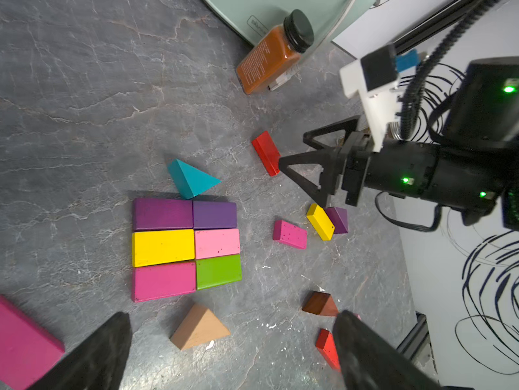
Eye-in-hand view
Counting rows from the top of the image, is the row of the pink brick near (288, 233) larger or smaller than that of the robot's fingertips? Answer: smaller
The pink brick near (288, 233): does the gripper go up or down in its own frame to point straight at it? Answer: down
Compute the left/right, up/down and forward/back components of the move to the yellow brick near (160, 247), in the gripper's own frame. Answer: left by 69 mm, down by 50 mm, forward by 109 mm
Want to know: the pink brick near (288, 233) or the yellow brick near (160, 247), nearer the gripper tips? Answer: the yellow brick
